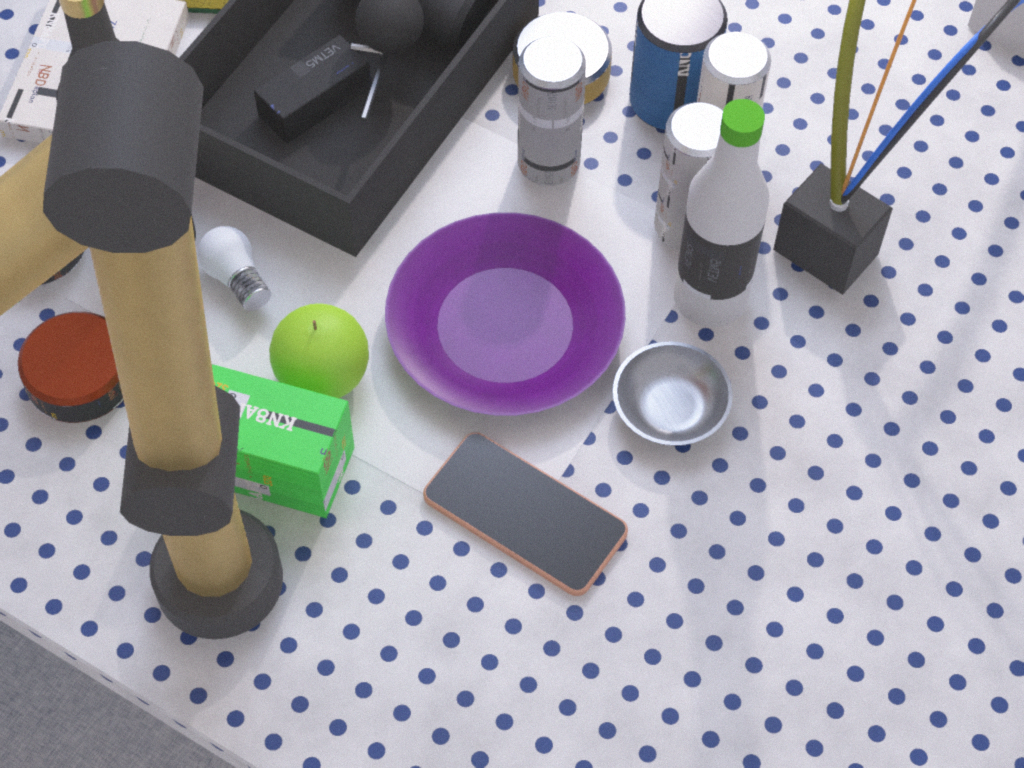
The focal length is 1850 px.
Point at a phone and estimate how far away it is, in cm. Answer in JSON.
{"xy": [526, 513], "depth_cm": 138.8}
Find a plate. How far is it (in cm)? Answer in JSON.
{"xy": [505, 313], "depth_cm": 148.2}
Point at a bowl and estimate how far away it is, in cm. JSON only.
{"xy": [672, 393], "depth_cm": 144.6}
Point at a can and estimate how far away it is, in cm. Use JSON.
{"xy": [671, 54], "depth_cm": 149.3}
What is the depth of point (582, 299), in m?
1.48
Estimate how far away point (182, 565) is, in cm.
128.7
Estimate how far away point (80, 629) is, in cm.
134.8
